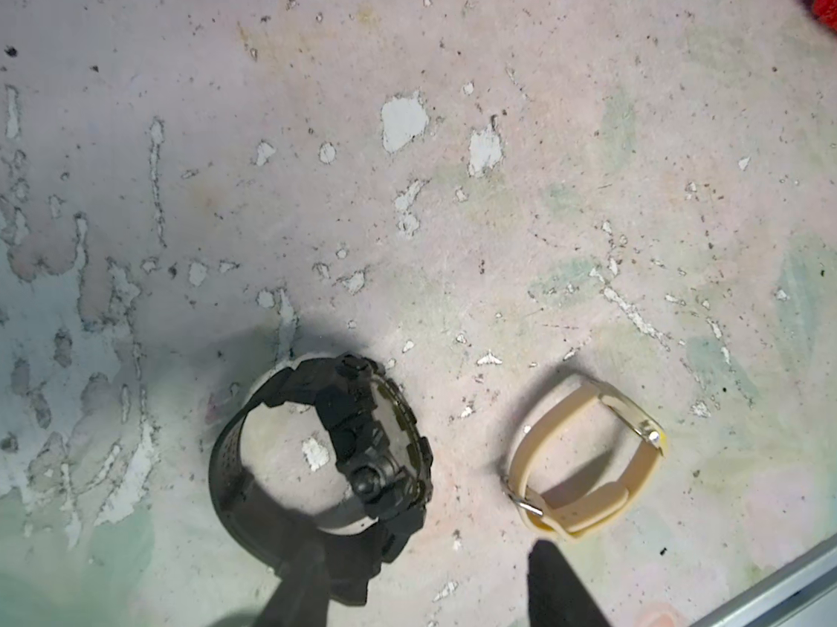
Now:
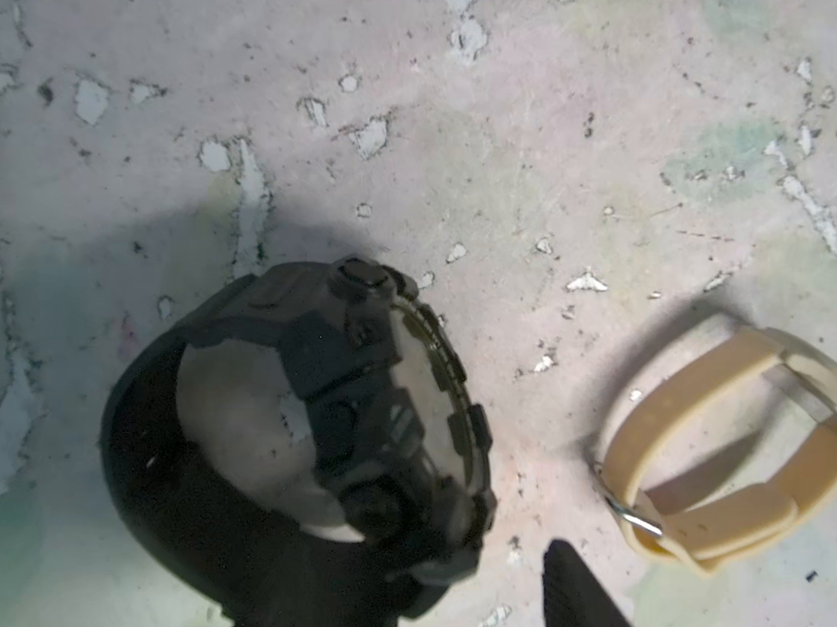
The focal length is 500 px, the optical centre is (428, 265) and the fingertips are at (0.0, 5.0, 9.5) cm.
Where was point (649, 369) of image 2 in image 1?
[533, 411]
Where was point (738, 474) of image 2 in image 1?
[601, 478]
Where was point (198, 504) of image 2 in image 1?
[256, 510]
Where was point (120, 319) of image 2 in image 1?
[207, 398]
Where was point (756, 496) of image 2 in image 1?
[609, 490]
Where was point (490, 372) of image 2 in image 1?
[433, 419]
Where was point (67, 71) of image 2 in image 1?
[185, 258]
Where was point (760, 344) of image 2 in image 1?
[590, 390]
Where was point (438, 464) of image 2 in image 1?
[398, 461]
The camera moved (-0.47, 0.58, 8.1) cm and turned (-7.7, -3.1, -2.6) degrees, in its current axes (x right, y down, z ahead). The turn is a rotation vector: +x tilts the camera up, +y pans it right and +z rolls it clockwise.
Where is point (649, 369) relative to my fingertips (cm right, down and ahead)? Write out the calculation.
Same point in image 1: (533, 411)
Lens distortion: small
With the camera's turn undone = (533, 411) rotated by (7.7, 3.1, 2.6) degrees = (553, 347)
Shift in x = 553 - 649 = -96 px
Pixels from centre = 553 - 428 = 125 px
Depth = (focal length * move right - pixels from centre * move ahead) / shift = (500 * (-0.47) - 125 * 8.1) / (-96) = (-235 - 1012.5) / (-96) = -1247.5 / (-96) = 13.0 cm
Right of the camera ~ 5.7 cm
Down from the camera ~ 2.5 cm
From the fingertips = (right, down, depth) - fingertips = (5.7, 2.5, 13.0) - (0.0, 5.0, 9.5) = (5.7, -2.5, 3.5) cm
If I closed now, would that point be between the fingertips? no
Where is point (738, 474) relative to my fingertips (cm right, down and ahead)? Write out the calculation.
Same point in image 1: (601, 478)
Lens distortion: small
With the camera's turn undone = (601, 478) rotated by (7.7, 3.1, 2.6) degrees = (615, 414)
Shift in x = 615 - 738 = -123 px
Pixels from centre = 615 - 428 = 187 px
Depth = (focal length * move right - pixels from centre * move ahead) / shift = (500 * (-0.47) - 187 * 8.1) / (-123) = (-235 - 1514.7) / (-123) = -1749.7 / (-123) = 14.2 cm
Right of the camera ~ 8.9 cm
Down from the camera ~ 5.5 cm
From the fingertips = (right, down, depth) - fingertips = (8.9, 5.5, 14.2) - (0.0, 5.0, 9.5) = (8.9, 0.5, 4.7) cm
If I closed now, would that point be between the fingertips? no
